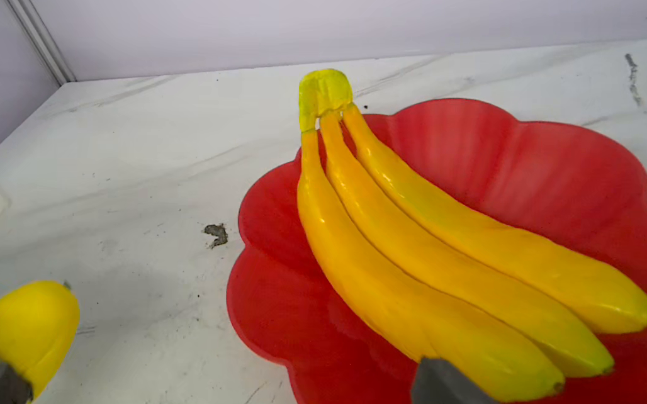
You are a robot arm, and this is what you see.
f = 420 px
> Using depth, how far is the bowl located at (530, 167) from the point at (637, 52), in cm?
19.5 centimeters.
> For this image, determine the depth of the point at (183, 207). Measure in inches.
16.8 inches.
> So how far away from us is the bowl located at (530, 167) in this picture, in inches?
13.3 inches.
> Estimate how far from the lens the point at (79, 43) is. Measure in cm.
69.1 centimeters.
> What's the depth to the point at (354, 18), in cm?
52.9 centimeters.
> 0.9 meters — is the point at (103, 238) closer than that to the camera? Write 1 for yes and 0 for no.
1
